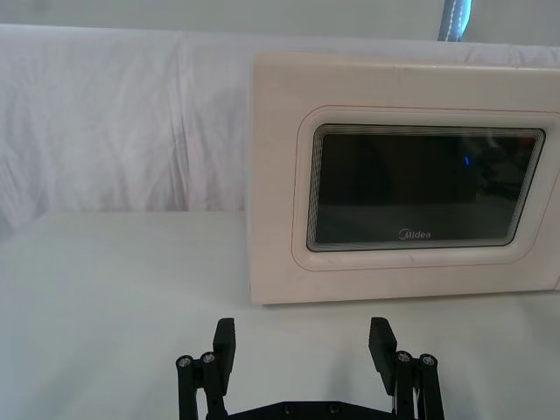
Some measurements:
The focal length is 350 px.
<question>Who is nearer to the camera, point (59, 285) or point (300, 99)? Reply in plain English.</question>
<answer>Comparing point (59, 285) and point (300, 99), the smaller distance from the camera belongs to point (300, 99).</answer>
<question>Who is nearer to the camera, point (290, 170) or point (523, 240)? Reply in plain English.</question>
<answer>Comparing point (290, 170) and point (523, 240), the smaller distance from the camera belongs to point (290, 170).</answer>
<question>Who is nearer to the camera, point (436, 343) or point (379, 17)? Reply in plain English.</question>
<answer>Comparing point (436, 343) and point (379, 17), the smaller distance from the camera belongs to point (436, 343).</answer>
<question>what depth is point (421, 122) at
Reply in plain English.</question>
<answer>The depth of point (421, 122) is 30.5 cm.</answer>
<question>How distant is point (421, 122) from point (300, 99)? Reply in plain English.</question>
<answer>Between point (300, 99) and point (421, 122), the distance is 11.1 cm.</answer>
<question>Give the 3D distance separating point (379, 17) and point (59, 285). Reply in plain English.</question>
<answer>The Euclidean distance from point (379, 17) to point (59, 285) measures 87.3 cm.</answer>
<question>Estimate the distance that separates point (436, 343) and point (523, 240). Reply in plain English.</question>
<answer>Taking depth into account, point (436, 343) and point (523, 240) are 15.2 cm apart.</answer>
